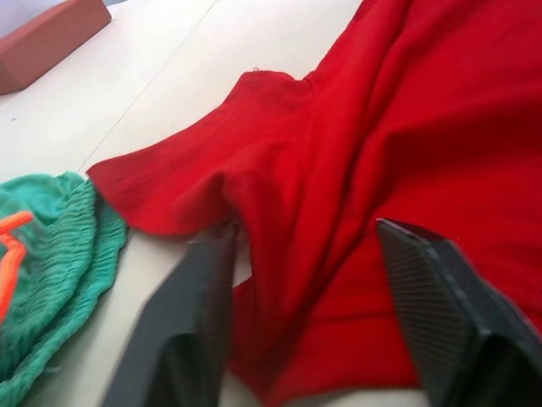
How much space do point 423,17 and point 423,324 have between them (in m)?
0.15

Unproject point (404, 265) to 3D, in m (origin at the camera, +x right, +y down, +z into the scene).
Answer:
(0.032, 0.015, 0.078)

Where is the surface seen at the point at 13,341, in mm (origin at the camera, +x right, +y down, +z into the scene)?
(-85, 46, 110)

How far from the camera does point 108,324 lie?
12.4cm

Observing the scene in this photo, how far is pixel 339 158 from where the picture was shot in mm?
109

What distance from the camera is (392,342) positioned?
80 mm

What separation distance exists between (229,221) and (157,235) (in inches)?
2.68

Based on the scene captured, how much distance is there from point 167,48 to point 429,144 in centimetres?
32.1

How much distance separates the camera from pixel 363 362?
0.08 metres

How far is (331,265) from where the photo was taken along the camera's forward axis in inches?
3.67

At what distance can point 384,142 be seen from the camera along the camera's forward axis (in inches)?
4.11

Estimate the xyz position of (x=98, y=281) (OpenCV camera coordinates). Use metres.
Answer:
(-0.069, 0.032, 0.134)

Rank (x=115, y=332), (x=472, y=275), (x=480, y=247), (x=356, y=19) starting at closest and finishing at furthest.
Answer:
(x=472, y=275) → (x=480, y=247) → (x=115, y=332) → (x=356, y=19)

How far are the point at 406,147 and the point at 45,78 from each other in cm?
47.2

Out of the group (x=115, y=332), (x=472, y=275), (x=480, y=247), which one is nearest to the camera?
(x=472, y=275)

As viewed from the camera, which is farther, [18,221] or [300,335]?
[18,221]

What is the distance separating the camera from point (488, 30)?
0.14m

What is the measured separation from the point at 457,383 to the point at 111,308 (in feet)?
0.39

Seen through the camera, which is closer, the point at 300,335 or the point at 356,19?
the point at 300,335

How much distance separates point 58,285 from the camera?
12.8cm

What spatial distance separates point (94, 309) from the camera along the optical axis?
5.16 inches

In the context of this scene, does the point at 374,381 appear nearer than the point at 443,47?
Yes
